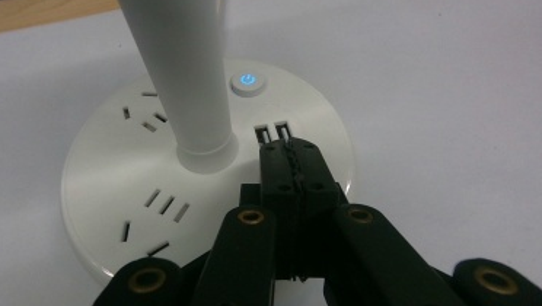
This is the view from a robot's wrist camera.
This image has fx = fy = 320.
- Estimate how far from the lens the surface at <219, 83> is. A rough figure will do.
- Depth: 0.09 m.
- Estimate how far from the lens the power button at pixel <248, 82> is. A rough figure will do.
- Depth: 0.14 m.
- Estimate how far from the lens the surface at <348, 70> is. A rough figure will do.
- Depth: 0.20 m.
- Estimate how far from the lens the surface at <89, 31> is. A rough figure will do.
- Depth: 0.22 m.
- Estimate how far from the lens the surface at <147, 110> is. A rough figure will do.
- Depth: 0.14 m.
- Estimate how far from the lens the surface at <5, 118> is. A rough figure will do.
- Depth: 0.18 m.
